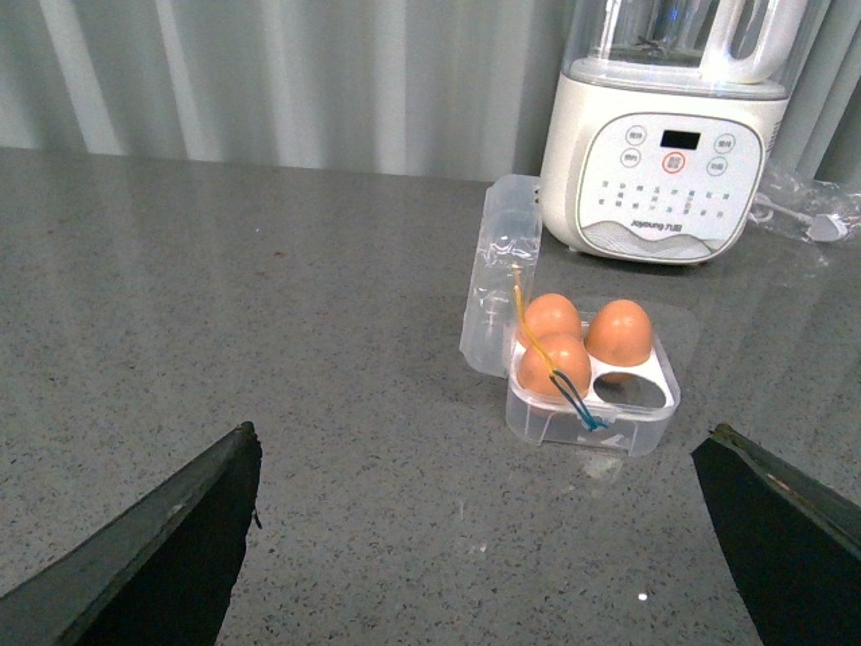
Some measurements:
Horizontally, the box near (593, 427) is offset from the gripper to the right.
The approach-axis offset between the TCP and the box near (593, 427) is 160 mm.
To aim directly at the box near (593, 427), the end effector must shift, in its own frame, down.
